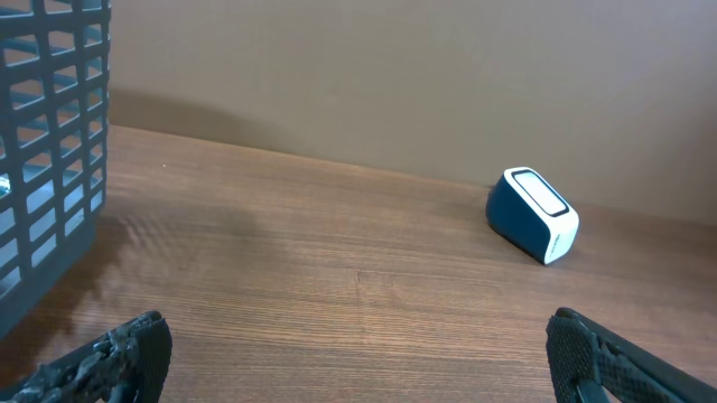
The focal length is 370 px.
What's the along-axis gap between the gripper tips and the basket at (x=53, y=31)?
6.1 in

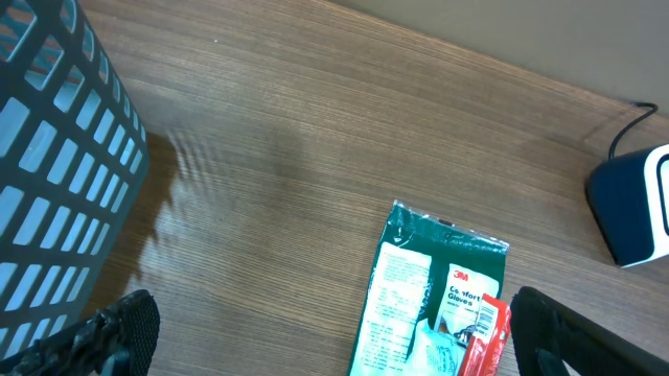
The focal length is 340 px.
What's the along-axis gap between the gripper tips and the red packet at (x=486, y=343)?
6.2 in

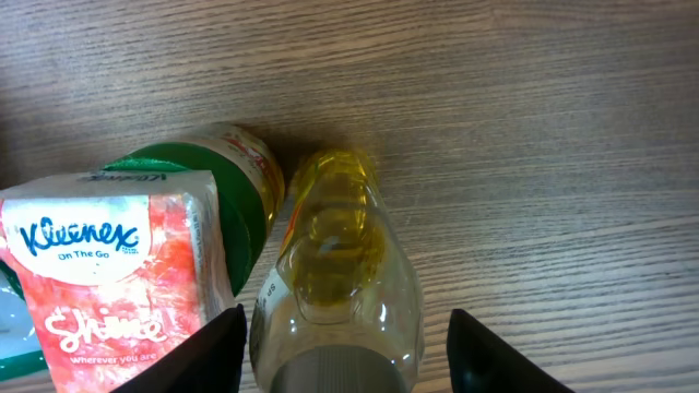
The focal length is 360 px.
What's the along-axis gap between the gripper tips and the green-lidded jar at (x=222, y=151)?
2.5 in

